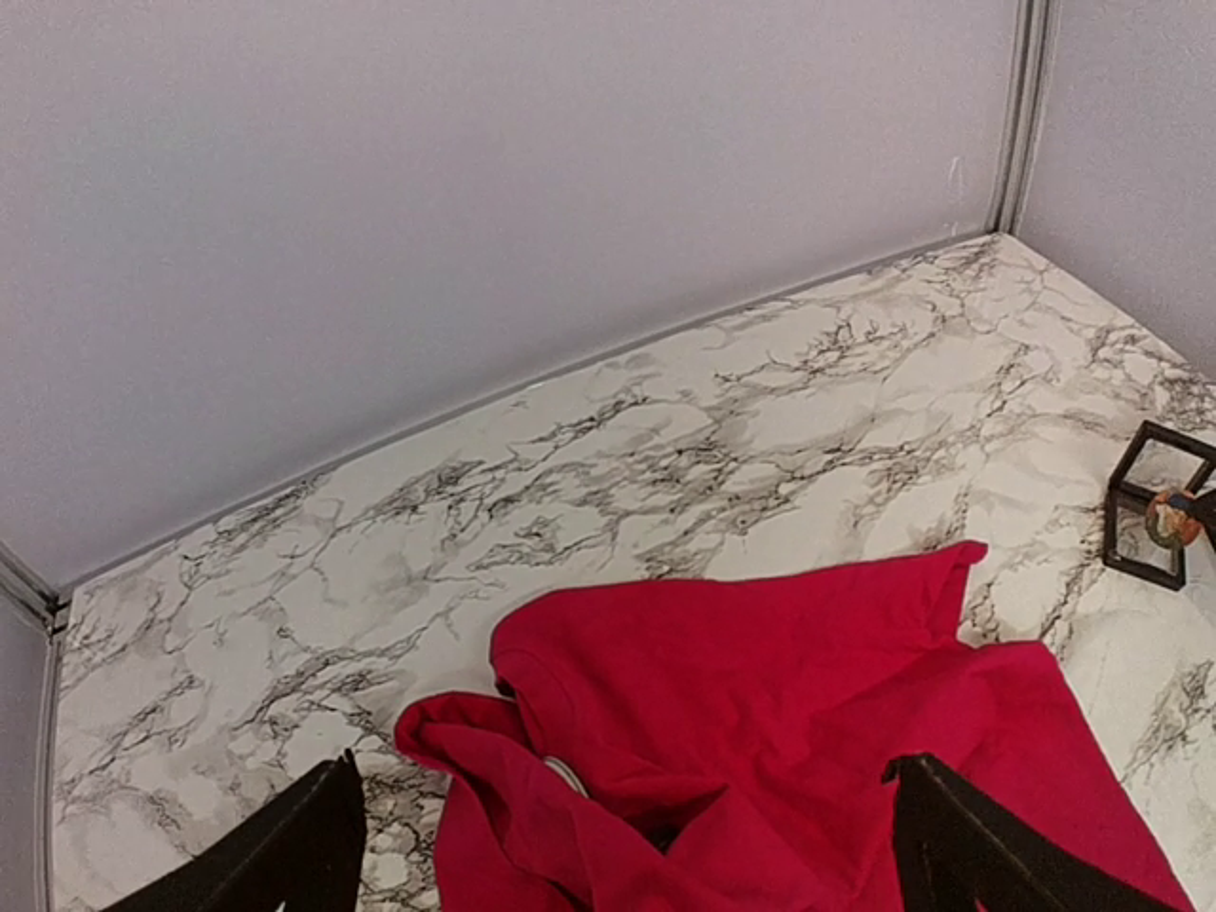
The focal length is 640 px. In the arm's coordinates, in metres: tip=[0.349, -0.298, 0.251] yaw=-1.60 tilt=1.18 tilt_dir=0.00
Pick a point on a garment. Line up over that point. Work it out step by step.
Garment: pixel (728, 717)
Where the gripper would land: (663, 881)
Error right in the picture ≈ 0.034 m
Error up in the picture ≈ 0.102 m
Picture right, in the arm's axes = (cos(yaw), sin(yaw)) = (cos(-1.60), sin(-1.60)) = (-0.029, -1.000)
Picture up, in the arm's axes = (-sin(yaw), cos(yaw)) = (1.000, -0.029)
Move = error right × picture right + error up × picture up = 0.034 × (-0.029, -1.000) + 0.102 × (1.000, -0.029) = (0.101, -0.037) m
Goal = tip + move = (0.349, -0.298) + (0.101, -0.037) = (0.450, -0.335) m
Length of the move = √(0.101² + (-0.037)²) = 0.108 m
Already lined up (within 0.02 m)? 0.108 ≥ 0.02, so no
